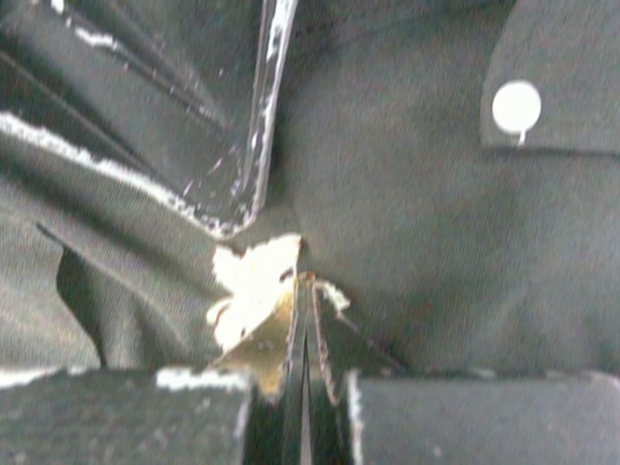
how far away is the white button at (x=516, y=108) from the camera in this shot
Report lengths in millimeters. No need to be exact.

113 mm

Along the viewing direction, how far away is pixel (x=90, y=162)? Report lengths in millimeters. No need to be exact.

99 mm

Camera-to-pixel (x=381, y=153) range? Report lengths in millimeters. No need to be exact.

136 mm

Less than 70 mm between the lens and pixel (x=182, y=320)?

Nope

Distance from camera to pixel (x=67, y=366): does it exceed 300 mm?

Nope

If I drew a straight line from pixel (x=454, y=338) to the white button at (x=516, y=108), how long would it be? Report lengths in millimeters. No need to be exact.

71 mm

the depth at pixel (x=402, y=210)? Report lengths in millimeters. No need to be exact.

140 mm

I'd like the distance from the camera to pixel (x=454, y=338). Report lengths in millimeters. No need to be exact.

148 mm

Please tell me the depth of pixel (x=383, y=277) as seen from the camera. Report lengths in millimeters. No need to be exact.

148 mm

